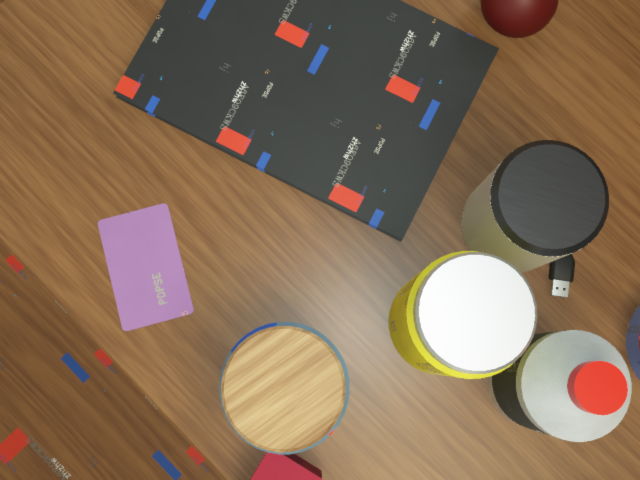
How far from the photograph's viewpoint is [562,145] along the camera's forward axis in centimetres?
49.9

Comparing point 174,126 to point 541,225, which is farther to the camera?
point 174,126

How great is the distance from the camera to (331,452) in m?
0.577

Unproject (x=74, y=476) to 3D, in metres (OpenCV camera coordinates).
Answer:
(-0.431, 0.415, 1.402)

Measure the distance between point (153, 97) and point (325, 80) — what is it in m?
0.131

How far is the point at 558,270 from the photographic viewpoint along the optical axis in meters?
0.588

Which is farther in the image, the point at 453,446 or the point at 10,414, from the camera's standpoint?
the point at 10,414

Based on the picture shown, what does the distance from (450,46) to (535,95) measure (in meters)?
0.076

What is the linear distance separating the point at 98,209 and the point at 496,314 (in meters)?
0.313

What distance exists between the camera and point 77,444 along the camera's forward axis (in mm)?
1410

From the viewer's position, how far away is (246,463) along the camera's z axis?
1.888 ft

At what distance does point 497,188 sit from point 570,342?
103mm

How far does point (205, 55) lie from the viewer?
61.0 centimetres

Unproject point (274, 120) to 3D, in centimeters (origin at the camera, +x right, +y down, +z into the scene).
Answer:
(-3.4, -9.0, 60.2)

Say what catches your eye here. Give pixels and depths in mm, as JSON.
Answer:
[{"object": "jar", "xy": [464, 316], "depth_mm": 450}, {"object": "card", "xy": [145, 267], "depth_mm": 595}]

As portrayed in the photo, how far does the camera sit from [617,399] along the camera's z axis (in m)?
0.447

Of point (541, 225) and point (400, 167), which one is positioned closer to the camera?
point (541, 225)

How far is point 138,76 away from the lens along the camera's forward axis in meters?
0.607
